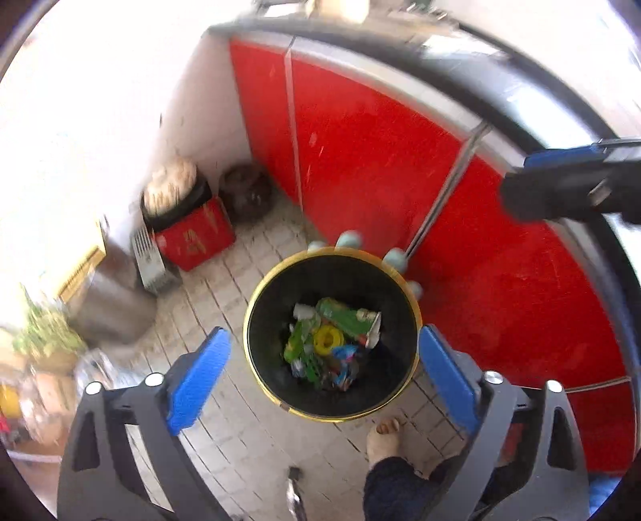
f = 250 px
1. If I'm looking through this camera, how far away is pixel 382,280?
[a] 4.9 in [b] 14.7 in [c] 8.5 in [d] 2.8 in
[b]
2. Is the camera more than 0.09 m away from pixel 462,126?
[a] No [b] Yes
[b]
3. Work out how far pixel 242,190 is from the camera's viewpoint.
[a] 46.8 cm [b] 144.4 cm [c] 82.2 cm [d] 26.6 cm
[c]
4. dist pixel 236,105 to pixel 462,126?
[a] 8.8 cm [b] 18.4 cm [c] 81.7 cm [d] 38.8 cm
[c]
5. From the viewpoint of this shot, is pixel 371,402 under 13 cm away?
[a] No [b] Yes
[a]
